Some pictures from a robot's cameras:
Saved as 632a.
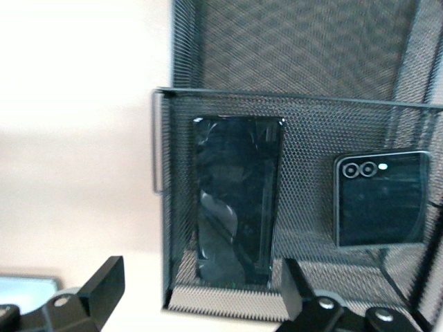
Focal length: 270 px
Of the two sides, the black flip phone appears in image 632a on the right.
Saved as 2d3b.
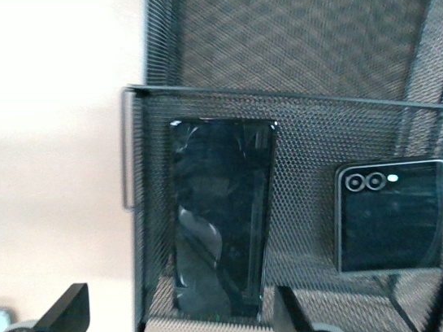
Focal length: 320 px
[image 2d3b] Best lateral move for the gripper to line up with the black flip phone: right.
